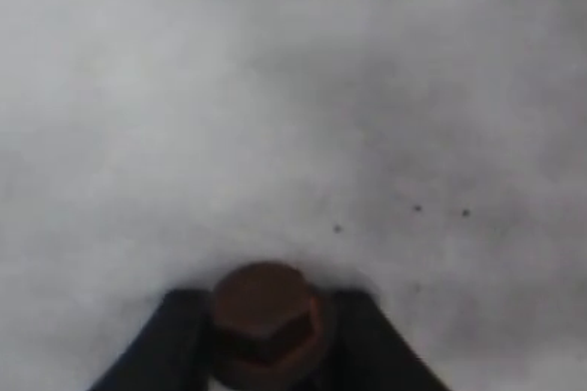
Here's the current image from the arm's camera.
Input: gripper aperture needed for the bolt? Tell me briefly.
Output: About 17 millimetres, judging by the image.
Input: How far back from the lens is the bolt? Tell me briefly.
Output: Somewhere near 102 millimetres.
